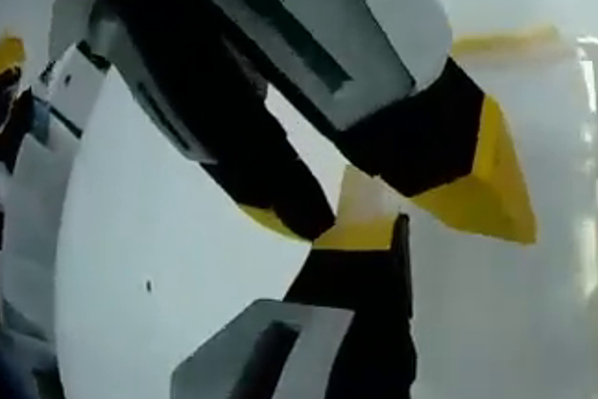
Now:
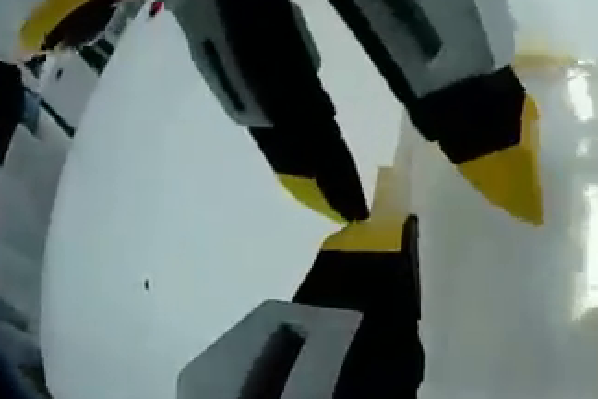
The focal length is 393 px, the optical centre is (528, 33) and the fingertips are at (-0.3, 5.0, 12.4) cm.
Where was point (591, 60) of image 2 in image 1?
[597, 39]
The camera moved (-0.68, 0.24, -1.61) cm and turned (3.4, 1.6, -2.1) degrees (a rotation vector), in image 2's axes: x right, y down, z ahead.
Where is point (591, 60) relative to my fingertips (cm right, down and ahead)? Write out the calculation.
Match in image 1: (597, 39)
Lens distortion: small
With the camera's turn undone = (597, 39) rotated by (-3.4, -1.6, 2.1) degrees = (585, 65)
Parallax in x = 585 - 591 = -6 px, too small to triangulate
Estimated depth ≈ 26.8 cm
Right of the camera = (x - centre x) · depth / focal length = (591 - 528) · 26.8 / 393 = 4.3 cm
Down from the camera = (y - centre y) · depth / focal length = (60 - 33) · 26.8 / 393 = 1.8 cm
From the fingertips = (right, down, depth) - fingertips = (4.3, 1.8, 26.8) - (-0.3, 5.0, 12.4) = (4.6, -3.2, 14.4) cm
Between the fingers? no
